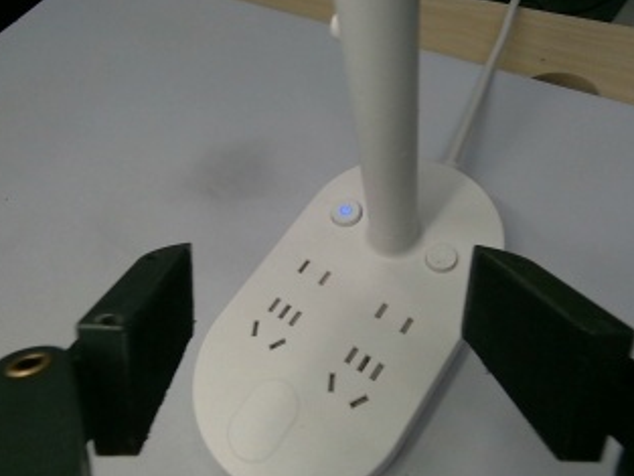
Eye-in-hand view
Query: Point to the small blue-lit button.
Result: (345, 211)
Query: Compute the depth of the stem in camera coordinates. In m, please.
Result: 0.14 m
